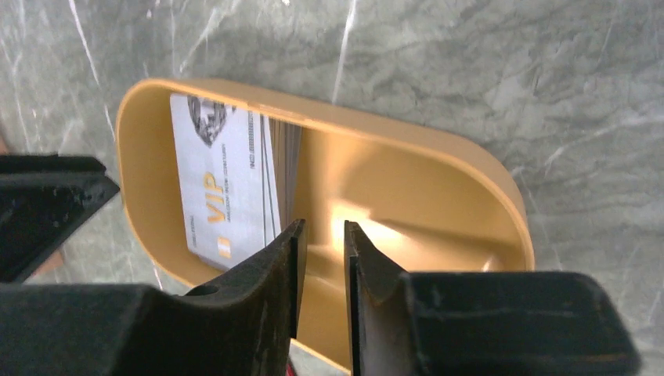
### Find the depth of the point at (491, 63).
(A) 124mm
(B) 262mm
(A)

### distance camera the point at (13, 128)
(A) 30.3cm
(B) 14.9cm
(A)

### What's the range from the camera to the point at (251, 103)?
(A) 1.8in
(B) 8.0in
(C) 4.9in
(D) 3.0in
(C)

